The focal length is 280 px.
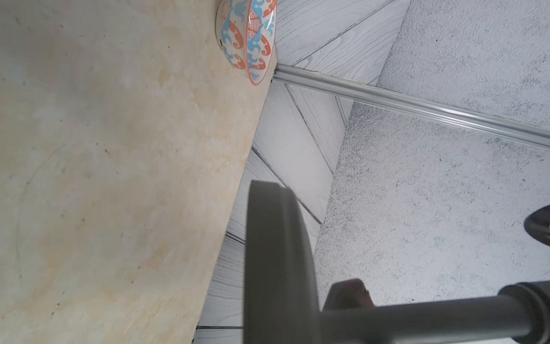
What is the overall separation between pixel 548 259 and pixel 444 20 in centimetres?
57.8

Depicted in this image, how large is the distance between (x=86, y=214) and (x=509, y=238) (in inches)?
33.43

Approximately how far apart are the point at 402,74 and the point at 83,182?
0.67 m

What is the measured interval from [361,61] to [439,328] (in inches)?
26.02

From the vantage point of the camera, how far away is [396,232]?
2.217 feet

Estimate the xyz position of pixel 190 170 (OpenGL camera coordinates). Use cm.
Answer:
(-11.8, -0.2, -39.8)

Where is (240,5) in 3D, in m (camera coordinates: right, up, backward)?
(-0.039, 0.177, -0.349)

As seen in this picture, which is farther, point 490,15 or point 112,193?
point 490,15

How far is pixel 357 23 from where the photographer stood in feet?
1.93

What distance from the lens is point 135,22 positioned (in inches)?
10.06

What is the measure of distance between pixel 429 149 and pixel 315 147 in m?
0.29

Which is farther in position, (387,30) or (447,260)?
(447,260)

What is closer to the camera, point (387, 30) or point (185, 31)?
point (185, 31)

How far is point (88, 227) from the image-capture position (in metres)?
0.24

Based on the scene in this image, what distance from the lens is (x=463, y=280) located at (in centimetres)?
63.4

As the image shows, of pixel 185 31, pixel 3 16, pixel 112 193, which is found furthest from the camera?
pixel 185 31

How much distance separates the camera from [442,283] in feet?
2.09

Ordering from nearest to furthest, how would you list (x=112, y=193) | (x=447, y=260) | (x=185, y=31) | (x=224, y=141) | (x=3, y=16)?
1. (x=3, y=16)
2. (x=112, y=193)
3. (x=185, y=31)
4. (x=224, y=141)
5. (x=447, y=260)

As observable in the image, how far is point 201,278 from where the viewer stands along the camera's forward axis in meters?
0.53

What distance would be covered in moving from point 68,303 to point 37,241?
0.228ft

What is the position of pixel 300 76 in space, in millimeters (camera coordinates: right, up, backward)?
(70, 225, -760)

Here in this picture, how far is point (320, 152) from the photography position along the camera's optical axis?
2.433 ft

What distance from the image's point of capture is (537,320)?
10.0 cm
